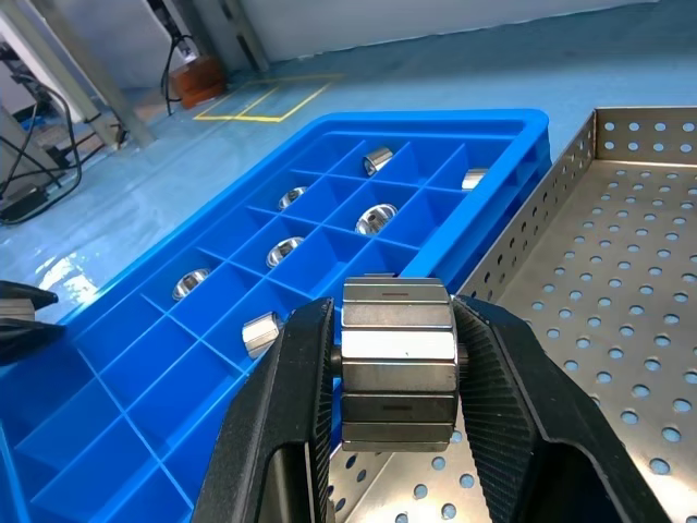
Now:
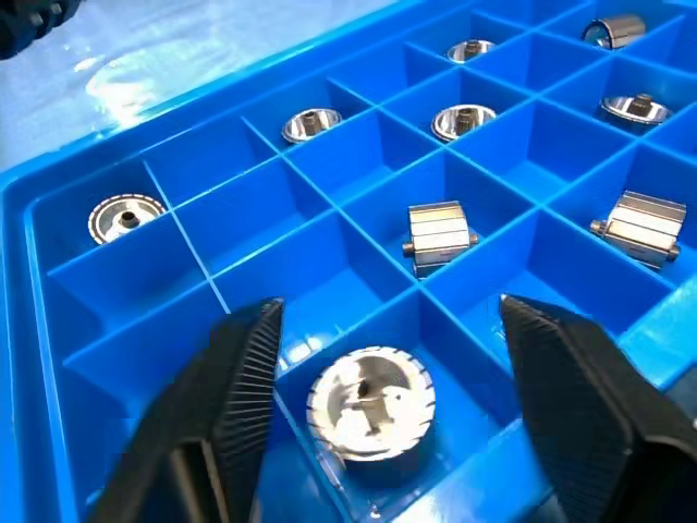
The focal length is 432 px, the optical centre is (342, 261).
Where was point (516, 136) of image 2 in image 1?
[320, 251]
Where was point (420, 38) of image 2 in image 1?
[257, 199]
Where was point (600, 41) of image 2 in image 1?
[371, 168]
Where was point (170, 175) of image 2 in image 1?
[100, 347]
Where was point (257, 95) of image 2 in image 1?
[150, 274]
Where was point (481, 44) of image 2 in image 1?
[298, 190]
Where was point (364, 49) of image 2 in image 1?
[218, 220]
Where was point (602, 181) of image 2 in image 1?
[361, 269]
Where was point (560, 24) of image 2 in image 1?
[341, 166]
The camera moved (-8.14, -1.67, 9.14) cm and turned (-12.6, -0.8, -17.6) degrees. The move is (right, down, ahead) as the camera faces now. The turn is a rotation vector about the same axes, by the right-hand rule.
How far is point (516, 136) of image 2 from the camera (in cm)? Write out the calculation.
In image 1: (320, 251)
Lens distortion: small
Corrected for the turn = (320, 251) rotated by (12.6, 0.8, 17.6) degrees = (344, 150)
Parallax in x = 344 - 516 = -172 px
Pixels from centre = 344 - 342 = 2 px
Depth = (focal length * move right - pixels from centre * move ahead) / parallax = (432 * (-8.14) - 2 * 9.14) / (-172) = (-3516.48 - 18.28) / (-172) = -3534.76 / (-172) = 20.6 cm
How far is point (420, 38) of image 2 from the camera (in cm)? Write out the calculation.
In image 1: (257, 199)
Lens distortion: small
Corrected for the turn = (257, 199) rotated by (12.6, 0.8, 17.6) degrees = (297, 75)
Parallax in x = 297 - 420 = -123 px
Pixels from centre = 297 - 342 = -45 px
Depth = (focal length * move right - pixels from centre * move ahead) / parallax = (432 * (-8.14) - (-45) * 9.14) / (-123) = (-3516.48 - (-411.3)) / (-123) = -3105.18 / (-123) = 25.2 cm
